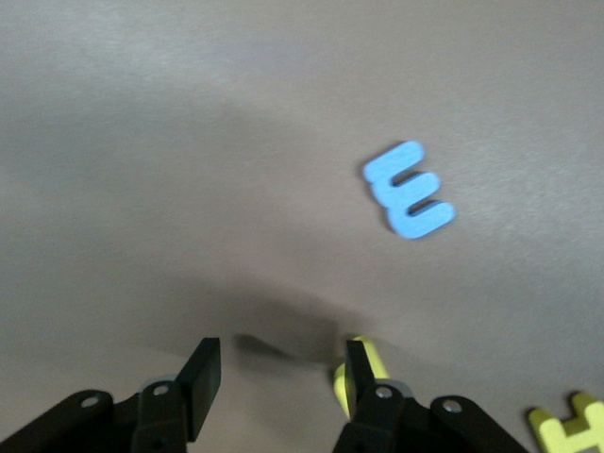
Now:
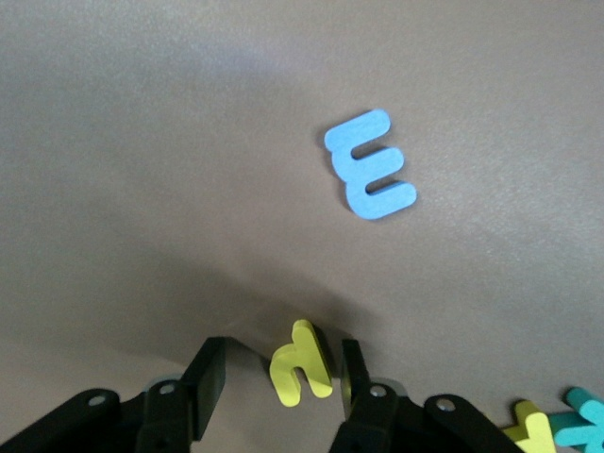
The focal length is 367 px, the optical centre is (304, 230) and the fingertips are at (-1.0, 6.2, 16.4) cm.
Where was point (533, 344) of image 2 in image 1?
[581, 337]
